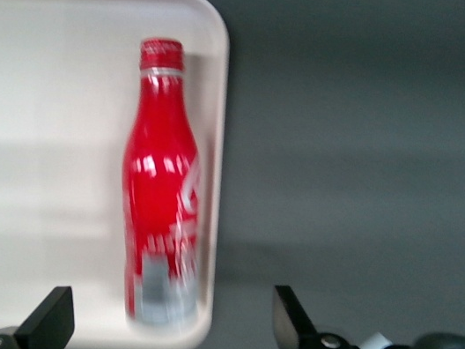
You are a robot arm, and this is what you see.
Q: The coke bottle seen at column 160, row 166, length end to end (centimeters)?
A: 18.9 centimeters.
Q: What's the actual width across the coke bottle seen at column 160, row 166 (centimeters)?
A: 5.0 centimeters.
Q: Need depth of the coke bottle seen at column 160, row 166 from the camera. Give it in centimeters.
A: 21.2 centimeters.
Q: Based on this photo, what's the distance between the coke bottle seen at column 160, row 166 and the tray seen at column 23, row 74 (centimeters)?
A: 12.6 centimeters.
